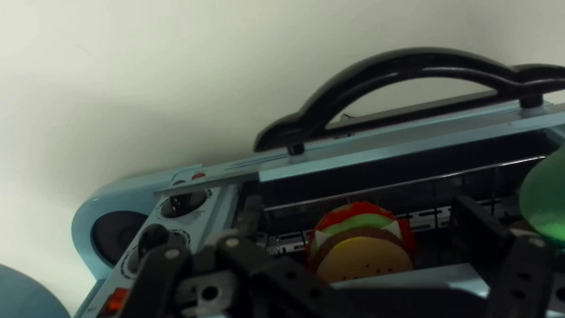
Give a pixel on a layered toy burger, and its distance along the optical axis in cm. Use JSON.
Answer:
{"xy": [362, 246], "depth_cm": 21.7}

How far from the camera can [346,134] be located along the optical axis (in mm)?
152

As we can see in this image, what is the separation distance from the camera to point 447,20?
0.908 ft

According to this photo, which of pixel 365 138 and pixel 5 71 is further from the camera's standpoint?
pixel 5 71

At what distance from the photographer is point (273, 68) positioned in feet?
0.99

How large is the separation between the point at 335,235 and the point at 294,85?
0.14m

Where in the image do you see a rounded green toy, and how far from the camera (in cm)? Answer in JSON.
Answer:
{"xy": [557, 195], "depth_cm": 14.3}

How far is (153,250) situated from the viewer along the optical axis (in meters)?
0.11

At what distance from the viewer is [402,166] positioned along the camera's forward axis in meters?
0.25

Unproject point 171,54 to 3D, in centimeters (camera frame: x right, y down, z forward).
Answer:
(-9.6, -9.0, 30.3)

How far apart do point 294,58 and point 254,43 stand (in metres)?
0.04

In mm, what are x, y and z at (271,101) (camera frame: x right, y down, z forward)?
(-10, -52, 316)

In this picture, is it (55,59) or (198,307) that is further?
(55,59)

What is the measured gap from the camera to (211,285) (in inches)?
4.41

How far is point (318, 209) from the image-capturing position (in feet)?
0.84

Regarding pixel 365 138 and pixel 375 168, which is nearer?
pixel 365 138

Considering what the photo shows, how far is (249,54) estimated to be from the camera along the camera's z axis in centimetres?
29.8

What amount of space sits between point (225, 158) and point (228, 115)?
45mm

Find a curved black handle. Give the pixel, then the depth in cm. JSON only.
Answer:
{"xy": [422, 64], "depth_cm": 13.7}

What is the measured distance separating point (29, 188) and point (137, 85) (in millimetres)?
181
